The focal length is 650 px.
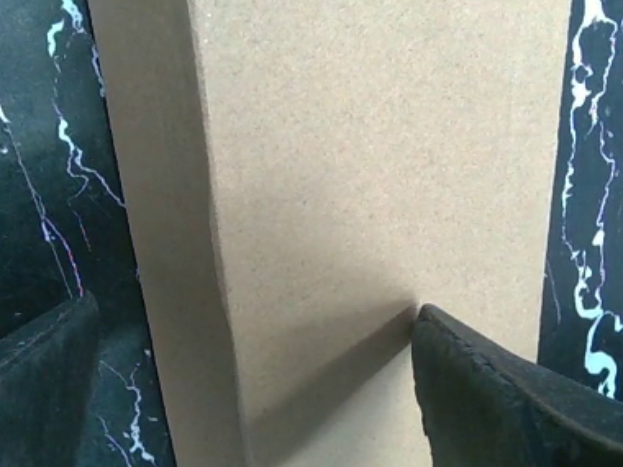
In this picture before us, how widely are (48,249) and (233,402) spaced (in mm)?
58

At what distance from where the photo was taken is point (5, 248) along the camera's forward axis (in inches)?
5.59

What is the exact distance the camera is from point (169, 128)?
0.117 meters

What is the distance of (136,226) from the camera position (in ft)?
0.498

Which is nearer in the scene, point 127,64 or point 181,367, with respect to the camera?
point 127,64

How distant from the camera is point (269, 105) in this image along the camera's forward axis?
0.109 metres

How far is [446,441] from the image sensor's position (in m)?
0.122

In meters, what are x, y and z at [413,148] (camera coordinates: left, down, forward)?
(-0.020, -0.017, 0.130)

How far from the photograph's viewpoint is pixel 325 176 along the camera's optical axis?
12.1cm

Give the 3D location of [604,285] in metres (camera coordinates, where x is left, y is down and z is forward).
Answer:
(-0.129, 0.023, 0.294)

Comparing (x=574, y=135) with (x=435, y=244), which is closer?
(x=435, y=244)

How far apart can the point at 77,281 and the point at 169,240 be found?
0.036 meters

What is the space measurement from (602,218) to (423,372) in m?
0.172

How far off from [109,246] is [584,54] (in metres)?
0.179

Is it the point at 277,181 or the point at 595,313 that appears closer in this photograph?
the point at 277,181

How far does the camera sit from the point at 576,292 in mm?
282

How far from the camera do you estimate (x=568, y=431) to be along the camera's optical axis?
0.077 m
